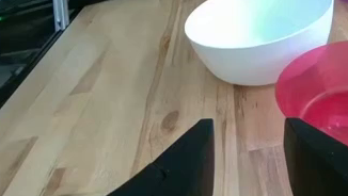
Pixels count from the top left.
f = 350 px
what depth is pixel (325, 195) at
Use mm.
The depth is 73mm.
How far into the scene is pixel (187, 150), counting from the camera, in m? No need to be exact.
The camera is 0.08m from pixel (187, 150).
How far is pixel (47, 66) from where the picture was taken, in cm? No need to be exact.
56cm from the camera.
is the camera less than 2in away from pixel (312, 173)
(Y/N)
N
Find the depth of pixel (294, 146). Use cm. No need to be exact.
Looks like 9cm.
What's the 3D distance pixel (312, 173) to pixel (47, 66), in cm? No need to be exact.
Roughly 53cm in a straight line.
